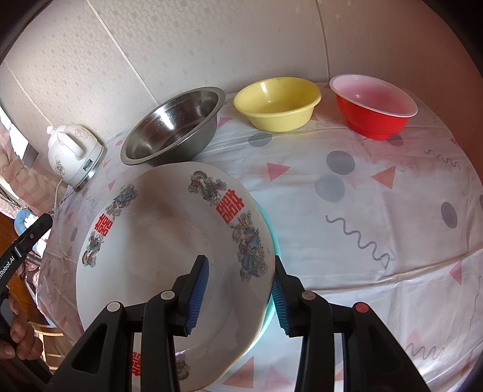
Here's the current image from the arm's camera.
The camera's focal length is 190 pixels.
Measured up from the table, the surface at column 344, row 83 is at 0.042m.
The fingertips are 0.025m off the table.
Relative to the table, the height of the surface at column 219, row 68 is 0.049m.
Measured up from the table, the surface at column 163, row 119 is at 0.028m.
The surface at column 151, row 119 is 0.040m above the table.
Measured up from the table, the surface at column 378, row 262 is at 0.000m.
